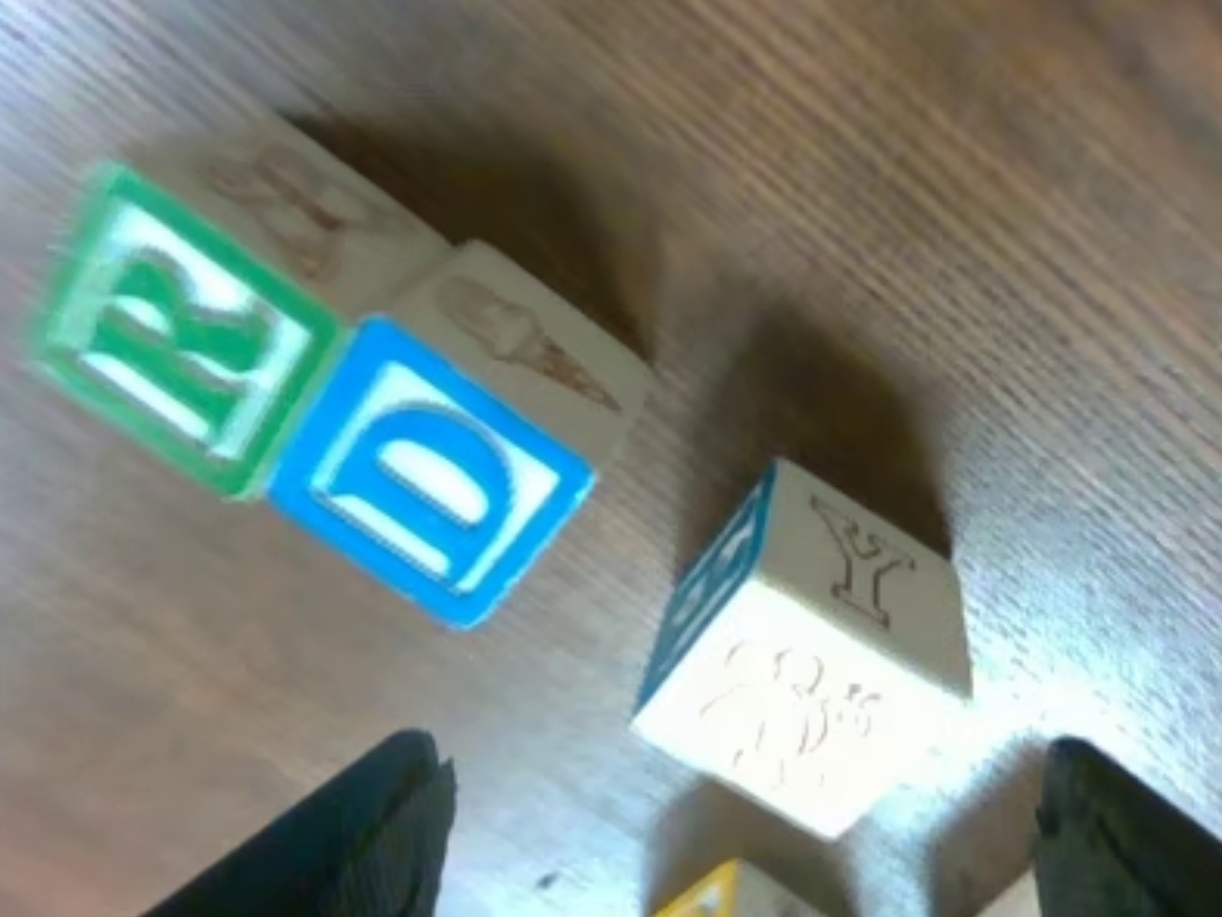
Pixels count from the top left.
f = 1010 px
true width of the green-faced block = 3 centimetres
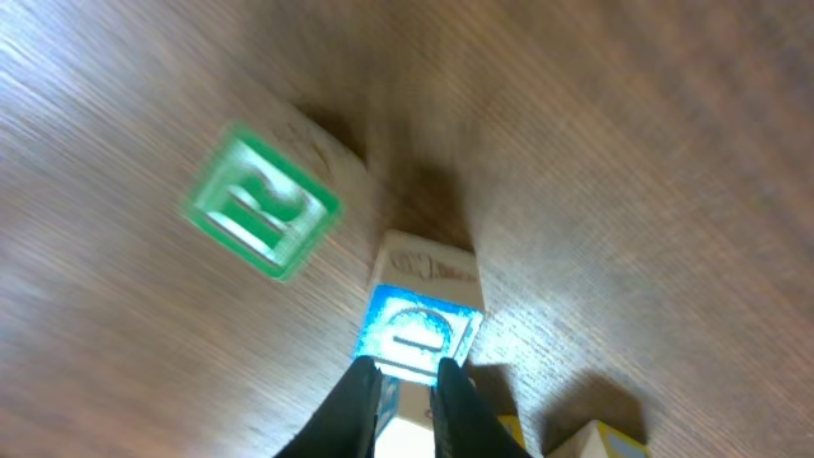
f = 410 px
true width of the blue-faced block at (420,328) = 3 centimetres
